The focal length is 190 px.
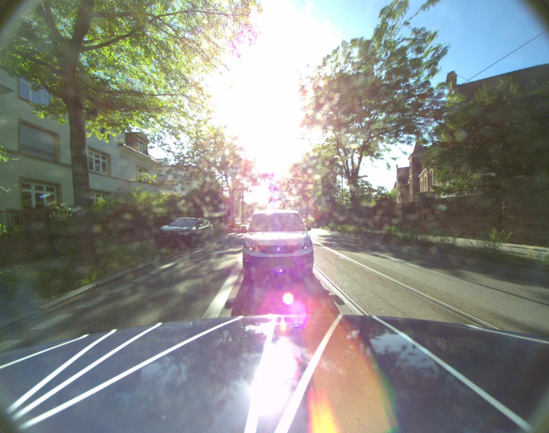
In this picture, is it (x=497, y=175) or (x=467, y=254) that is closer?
(x=467, y=254)

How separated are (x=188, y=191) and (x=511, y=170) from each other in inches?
1446

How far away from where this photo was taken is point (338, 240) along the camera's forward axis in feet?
42.7

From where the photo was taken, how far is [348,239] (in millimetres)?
13531

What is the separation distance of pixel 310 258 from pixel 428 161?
662 inches

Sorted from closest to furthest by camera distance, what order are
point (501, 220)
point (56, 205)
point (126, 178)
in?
point (501, 220), point (56, 205), point (126, 178)

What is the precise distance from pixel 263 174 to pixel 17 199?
99.4ft

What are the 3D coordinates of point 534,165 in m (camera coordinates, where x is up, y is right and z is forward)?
(3.10, 15.13, 11.25)

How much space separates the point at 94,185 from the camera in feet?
48.8

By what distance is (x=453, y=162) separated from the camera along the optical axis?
13144mm

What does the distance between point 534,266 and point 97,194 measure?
77.6 ft

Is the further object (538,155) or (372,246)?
(538,155)

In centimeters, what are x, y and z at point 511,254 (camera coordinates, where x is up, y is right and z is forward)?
(-128, 835, 683)

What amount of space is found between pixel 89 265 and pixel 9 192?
398 inches

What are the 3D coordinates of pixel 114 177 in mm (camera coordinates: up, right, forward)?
(3569, -14086, 16869)

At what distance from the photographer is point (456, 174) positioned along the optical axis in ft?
53.9

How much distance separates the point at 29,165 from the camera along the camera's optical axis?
427 inches

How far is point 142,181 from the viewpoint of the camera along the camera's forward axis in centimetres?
2091

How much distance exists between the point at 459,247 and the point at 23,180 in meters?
21.5

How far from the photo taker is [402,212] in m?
14.7

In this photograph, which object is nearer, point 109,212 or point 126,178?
point 109,212

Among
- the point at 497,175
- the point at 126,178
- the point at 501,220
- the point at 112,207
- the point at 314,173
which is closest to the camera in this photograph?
the point at 501,220

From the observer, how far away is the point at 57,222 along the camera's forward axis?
25.5 ft
